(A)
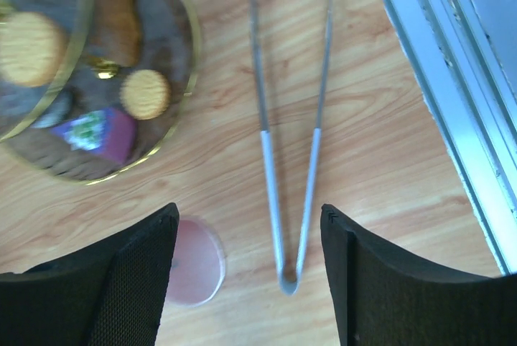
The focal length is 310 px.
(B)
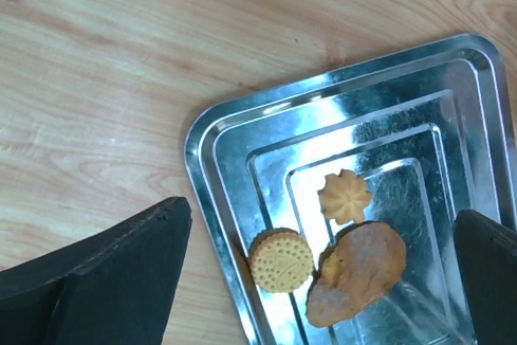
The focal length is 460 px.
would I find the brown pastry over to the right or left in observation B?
right
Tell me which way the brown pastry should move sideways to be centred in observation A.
right
